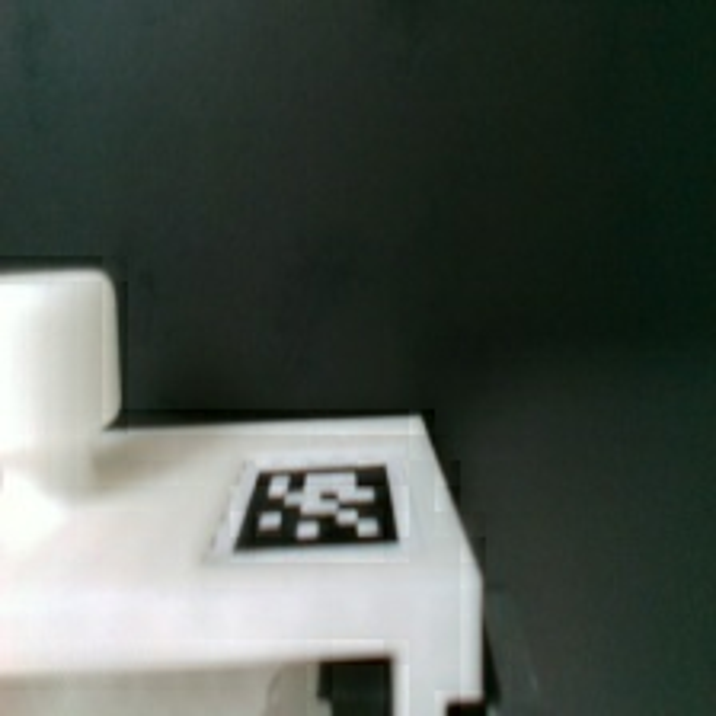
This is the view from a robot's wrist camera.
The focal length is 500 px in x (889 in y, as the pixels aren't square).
Prompt: How far does the surface at column 445, row 238 sit from the surface at column 20, row 33?
(1) 110 mm (2) 56 mm (3) 79 mm (4) 40 mm
Response: 3

Prompt: From where this photo was taken, how far away is the surface at column 445, row 238?
(1) 169 mm (2) 54 mm (3) 298 mm (4) 96 mm
Response: 4

Prompt: Is it more than 200 mm from the camera to the surface at column 669, row 532?
(1) No (2) Yes
Response: 1

Prompt: From this vantage point, how far off is the surface at column 576, row 330?
(1) 25 mm (2) 13 mm (3) 99 mm (4) 50 mm
Response: 3

Prompt: I'd like the distance from the camera to the surface at column 634, row 46.
(1) 194 mm (2) 94 mm
Response: 2

Prompt: Depth of the surface at column 20, row 33 from the viewer?
(1) 190 mm (2) 89 mm (3) 42 mm (4) 406 mm
Response: 2

Prompt: What's the as-the-crow-flies distance from the surface at column 634, row 46 to the surface at column 570, row 123?
(1) 14 mm (2) 30 mm (3) 65 mm
Response: 1

Prompt: is the surface at column 570, row 123 closer than 70 mm to the camera
(1) No (2) Yes
Response: 1

